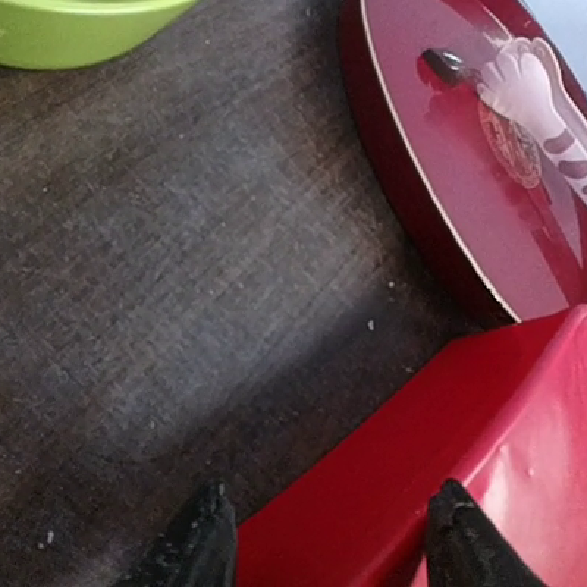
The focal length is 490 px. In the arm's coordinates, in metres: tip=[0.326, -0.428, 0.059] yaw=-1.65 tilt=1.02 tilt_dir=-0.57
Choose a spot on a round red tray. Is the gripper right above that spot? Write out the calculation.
Round red tray: at (496, 220)
Spot straight below the gripper: (225, 488)
Gap right in the picture ≈ 0.147 m
Gap up in the picture ≈ 0.132 m
Picture right, in the arm's axes = (cos(yaw), sin(yaw)) = (cos(-1.65), sin(-1.65)) = (-0.079, -0.997)
Picture up, in the arm's axes = (-sin(yaw), cos(yaw)) = (0.997, -0.079)
Move = gap right × picture right + gap up × picture up = 0.147 × (-0.079, -0.997) + 0.132 × (0.997, -0.079) = (0.120, -0.157) m
New position = tip + move = (0.326, -0.428) + (0.120, -0.157) = (0.446, -0.585) m
Length of the move = √(0.120² + (-0.157)²) = 0.198 m
Lined up (within 0.02 m)? 0.198 ≥ 0.02, so no
